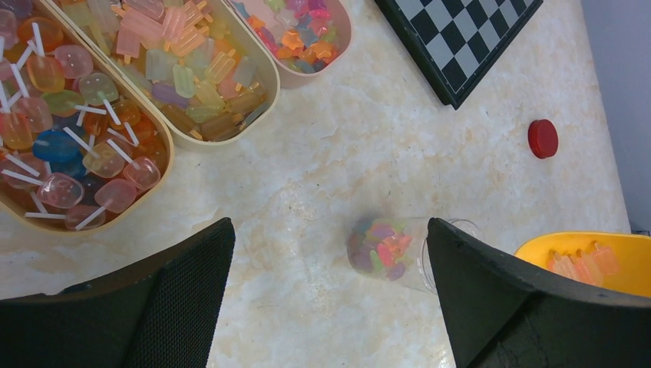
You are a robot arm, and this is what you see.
What forward distance along the gripper's axis separates the fingertips from the chessboard near (x=457, y=34) (inches)? Just the number.
Answer:
13.8
Exercise: find the lateral displacement from the fingertips to the chessboard near (x=457, y=34). [inches] Just the number. Use signs: + is right.
Answer:
6.6
how far left or right do the fingers have to go to be in line with the yellow scoop near (x=631, y=245)
[inches] Just the number. Positive means right.
Answer:
8.7
From the fingertips, how far forward (along the gripper axis) is the yellow scoop near (x=631, y=245) (inches)? Just the number.
Answer:
1.6
